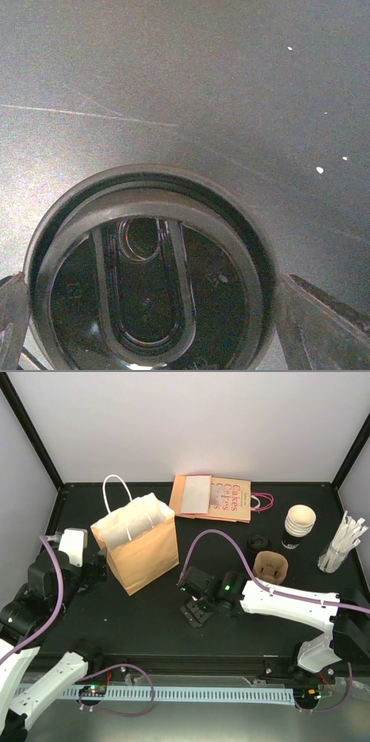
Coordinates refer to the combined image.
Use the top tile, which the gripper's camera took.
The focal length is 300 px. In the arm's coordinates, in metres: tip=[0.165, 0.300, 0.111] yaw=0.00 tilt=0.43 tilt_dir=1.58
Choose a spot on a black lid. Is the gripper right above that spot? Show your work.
Black lid: pixel (149, 270)
Spot straight below the gripper: (151, 291)
Error right in the picture ≈ -0.001 m
Error up in the picture ≈ 0.006 m
Picture right, in the arm's axes = (cos(yaw), sin(yaw)) = (cos(0.00), sin(0.00)) = (1.000, 0.000)
Picture up, in the arm's axes = (-sin(yaw), cos(yaw)) = (0.000, 1.000)
Move = error right × picture right + error up × picture up = -0.001 × (1.000, 0.000) + 0.006 × (0.000, 1.000) = (-0.001, 0.006) m
Goal = tip + move = (0.165, 0.300) + (-0.001, 0.006) = (0.164, 0.306) m
Length of the move = √((-0.001)² + 0.006²) = 0.006 m
Lined up (within 0.02 m)? 0.006 < 0.02, so yes
